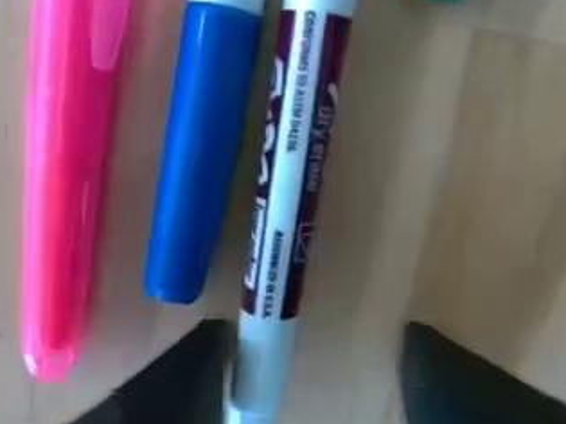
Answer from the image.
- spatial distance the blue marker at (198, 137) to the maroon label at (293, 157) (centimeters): 1.4
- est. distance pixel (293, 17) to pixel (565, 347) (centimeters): 7.3
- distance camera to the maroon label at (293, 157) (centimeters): 8.4
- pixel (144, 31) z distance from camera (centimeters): 8.7
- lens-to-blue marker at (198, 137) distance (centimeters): 8.4
